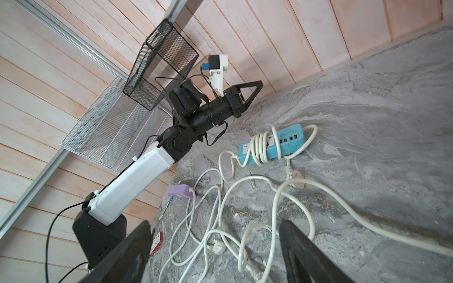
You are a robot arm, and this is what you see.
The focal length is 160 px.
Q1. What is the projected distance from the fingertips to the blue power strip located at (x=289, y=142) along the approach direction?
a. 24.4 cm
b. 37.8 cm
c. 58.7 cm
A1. a

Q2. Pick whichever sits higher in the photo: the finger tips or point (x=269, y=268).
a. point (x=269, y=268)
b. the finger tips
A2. b

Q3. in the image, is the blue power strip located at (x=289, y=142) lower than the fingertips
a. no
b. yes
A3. a

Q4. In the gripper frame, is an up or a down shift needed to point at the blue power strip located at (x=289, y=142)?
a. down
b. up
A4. a

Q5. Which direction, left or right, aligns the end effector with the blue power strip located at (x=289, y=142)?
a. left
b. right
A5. b

